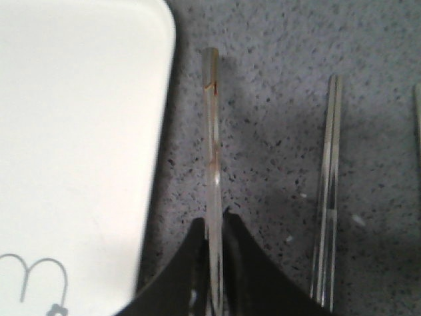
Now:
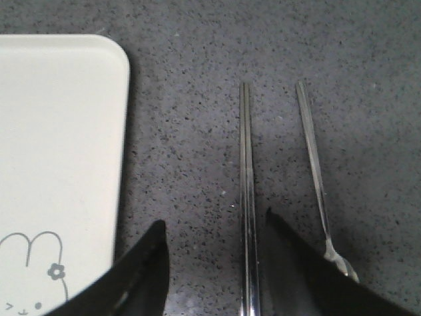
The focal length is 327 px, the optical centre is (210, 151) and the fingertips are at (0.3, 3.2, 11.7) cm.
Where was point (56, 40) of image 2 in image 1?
out of view
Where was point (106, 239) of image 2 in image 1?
[125, 283]
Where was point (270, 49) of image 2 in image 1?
[381, 26]
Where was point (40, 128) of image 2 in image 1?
[47, 111]
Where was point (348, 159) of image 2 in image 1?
out of view
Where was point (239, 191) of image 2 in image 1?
[313, 241]
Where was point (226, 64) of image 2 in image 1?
[313, 44]
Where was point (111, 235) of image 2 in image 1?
[132, 277]
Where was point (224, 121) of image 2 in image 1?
[301, 132]
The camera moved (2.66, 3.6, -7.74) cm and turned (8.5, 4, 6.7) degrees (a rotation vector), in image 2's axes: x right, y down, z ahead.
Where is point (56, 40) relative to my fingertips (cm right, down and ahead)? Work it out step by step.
In image 1: out of view, so can't triangulate
Estimated depth ≈ 27.3 cm
Right of the camera ≈ -12.7 cm
Down from the camera ≈ -9.2 cm
From the fingertips = (right, down, depth) − fingertips = (-12.7, -9.2, 27.3) − (0.3, 3.2, 11.7) = (-13.0, -12.4, 15.6) cm
Between the fingers? no
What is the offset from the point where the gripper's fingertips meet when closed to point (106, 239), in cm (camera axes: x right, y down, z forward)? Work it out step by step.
In image 1: (125, 283)
Lens distortion: small
With the camera's turn undone = (125, 283) rotated by (-8.5, -4, -6.7) degrees = (113, 359)
Parallax in y = 359 − 239 = 120 px
Pixels from centre = 359 − 151 = 208 px
Depth = (focal length × move down − pixels from centre × move ahead) ÷ parallax = (327 × 3.6 − 208 × (-7.74)) ÷ 120 = (1177.2 − (-1609.92)) ÷ 120 = 2787.12 ÷ 120 = 23.2 cm
Right of the camera = (x − centre x) × depth ÷ focal length = (106 − 210) × 23.2 ÷ 327 = -7.4 cm
Down from the camera = (y − centre y) × depth ÷ focal length = (239 − 151) × 23.2 ÷ 327 = 6.2 cm
From the fingertips = (right, down, depth) − fingertips = (-7.4, 6.2, 23.2) − (0.3, 3.2, 11.7) = (-7.7, 3.0, 11.5) cm
Between the fingers? no
